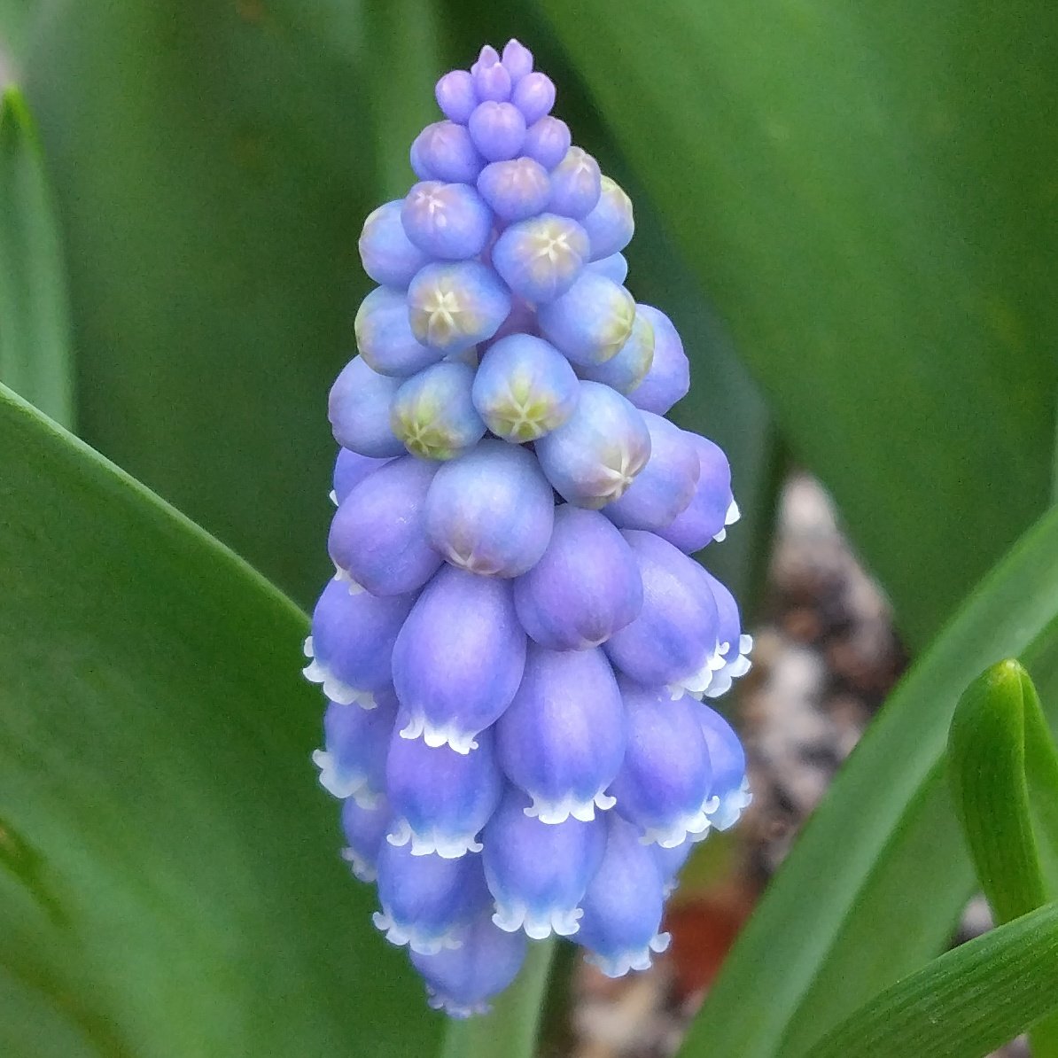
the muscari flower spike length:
3.2cm.
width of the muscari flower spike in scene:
1.3cm.
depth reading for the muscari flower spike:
5.9cm.
